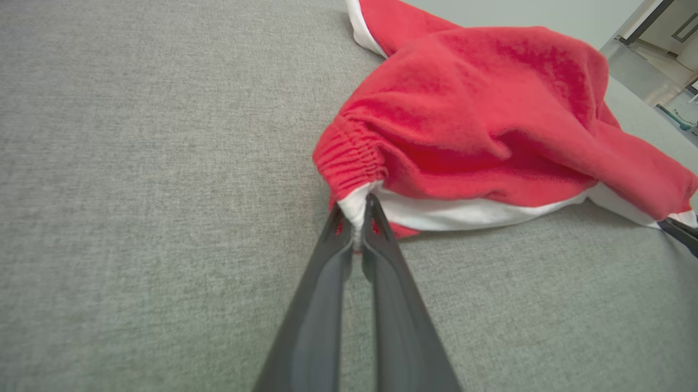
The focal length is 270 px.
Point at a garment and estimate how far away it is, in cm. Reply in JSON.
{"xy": [473, 132], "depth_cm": 9.7}
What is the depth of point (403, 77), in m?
0.101
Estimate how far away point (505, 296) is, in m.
0.123
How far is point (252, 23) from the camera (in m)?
0.202
